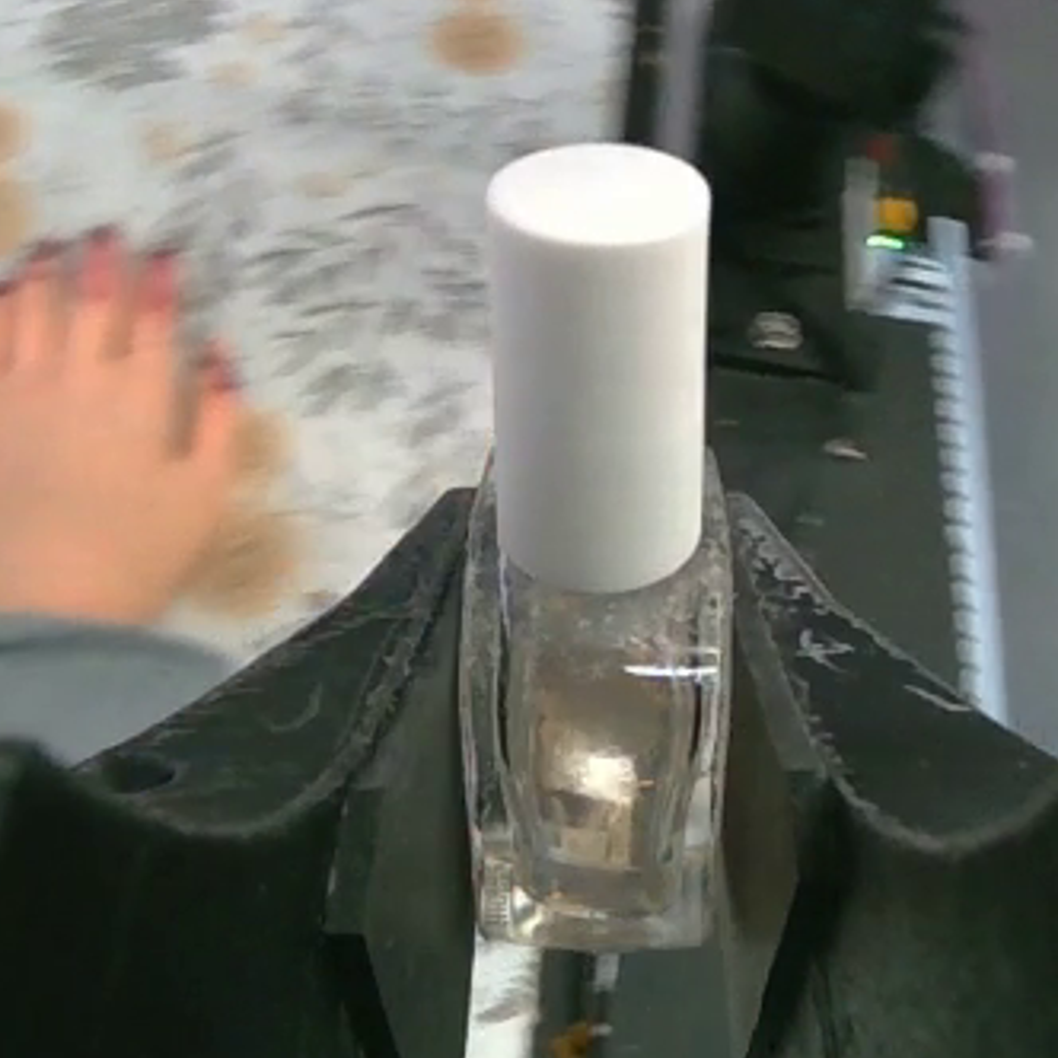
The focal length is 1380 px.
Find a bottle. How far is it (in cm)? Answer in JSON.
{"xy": [597, 568], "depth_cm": 10.4}
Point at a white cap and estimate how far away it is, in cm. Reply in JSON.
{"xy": [597, 208], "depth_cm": 9.2}
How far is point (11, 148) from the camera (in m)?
0.518
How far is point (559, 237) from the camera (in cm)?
8.9
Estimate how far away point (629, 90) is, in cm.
60.1
